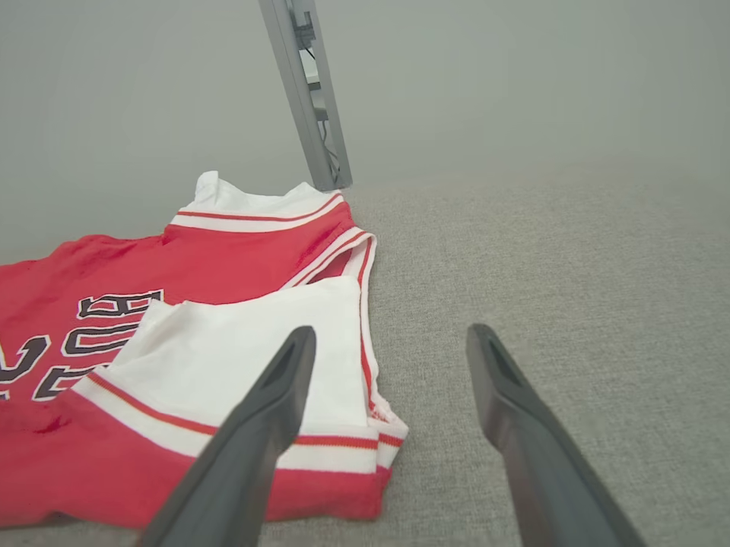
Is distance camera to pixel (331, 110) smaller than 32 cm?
No.
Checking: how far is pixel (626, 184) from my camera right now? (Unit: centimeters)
30.2 cm.
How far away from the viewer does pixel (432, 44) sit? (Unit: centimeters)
55.5 cm, roughly.
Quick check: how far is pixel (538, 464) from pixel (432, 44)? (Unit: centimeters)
About 61.4 cm apart.
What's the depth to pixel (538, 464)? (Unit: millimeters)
It's 63 mm away.
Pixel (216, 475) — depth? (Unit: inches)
Its depth is about 2.4 in.
